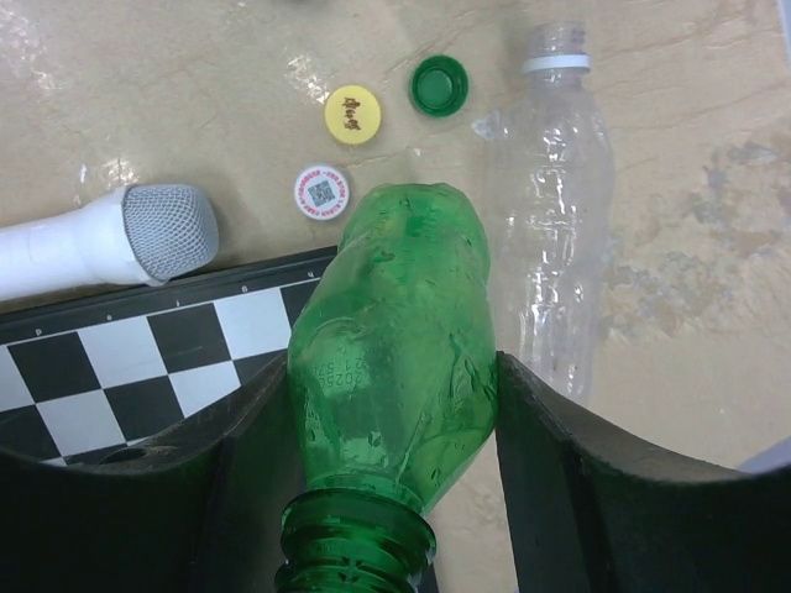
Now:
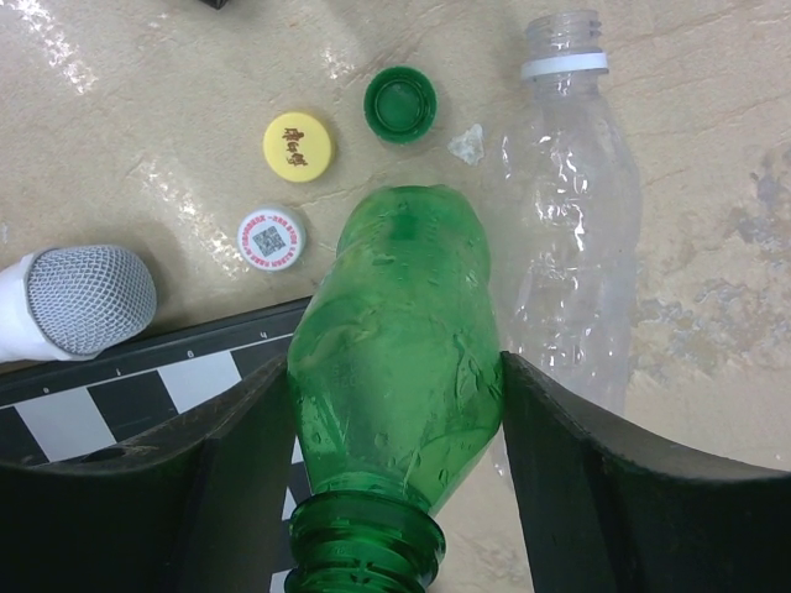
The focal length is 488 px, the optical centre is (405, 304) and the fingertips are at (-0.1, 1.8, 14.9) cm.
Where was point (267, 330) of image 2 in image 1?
[314, 270]
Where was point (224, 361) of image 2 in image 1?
[273, 298]
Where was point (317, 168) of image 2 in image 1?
[367, 134]
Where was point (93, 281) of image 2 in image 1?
[167, 217]
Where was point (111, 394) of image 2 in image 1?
[169, 324]
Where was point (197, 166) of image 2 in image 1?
[262, 126]
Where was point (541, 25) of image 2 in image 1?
[541, 30]
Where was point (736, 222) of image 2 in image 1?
[691, 205]
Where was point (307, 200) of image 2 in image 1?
[352, 162]
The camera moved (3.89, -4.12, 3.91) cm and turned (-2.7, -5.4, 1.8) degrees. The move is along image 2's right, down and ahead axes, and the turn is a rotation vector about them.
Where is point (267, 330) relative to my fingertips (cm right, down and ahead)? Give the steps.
Match in image 1: (314, 270)
Lens distortion: small
Corrected for the turn = (314, 270) rotated by (2.7, 5.4, -1.8) degrees = (359, 250)
Parallax in x = 359 - 267 = 92 px
Pixels from centre = 359 - 405 = -46 px
Depth = (focal length * move right - pixels from centre * move ahead) / parallax = (488 * 3.89 - (-46) * 3.91) / 92 = (1898.32 - (-179.86)) / 92 = 2078.18 / 92 = 22.6 cm
Right of the camera = (x - centre x) * depth / focal length = (267 - 405) * 22.6 / 488 = -6.4 cm
Down from the camera = (y - centre y) * depth / focal length = (330 - 304) * 22.6 / 488 = 1.2 cm
Offset = (right, down, depth) - fingertips = (-6.4, 1.2, 22.6) - (-0.1, 1.8, 14.9) = (-6.3, -0.6, 7.7) cm
Between the fingers? no
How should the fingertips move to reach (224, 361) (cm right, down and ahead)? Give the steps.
Match in image 1: (273, 298)
Lens distortion: small
Corrected for the turn = (273, 298) rotated by (2.7, 5.4, -1.8) degrees = (321, 279)
Parallax in x = 321 - 224 = 97 px
Pixels from centre = 321 - 405 = -84 px
Depth = (focal length * move right - pixels from centre * move ahead) / parallax = (488 * 3.89 - (-84) * 3.91) / 97 = (1898.32 - (-328.44)) / 97 = 2226.76 / 97 = 23.0 cm
Right of the camera = (x - centre x) * depth / focal length = (224 - 405) * 23.0 / 488 = -8.5 cm
Down from the camera = (y - centre y) * depth / focal length = (361 - 304) * 23.0 / 488 = 2.7 cm
Offset = (right, down, depth) - fingertips = (-8.5, 2.7, 23.0) - (-0.1, 1.8, 14.9) = (-8.4, 0.9, 8.1) cm
Between the fingers? no
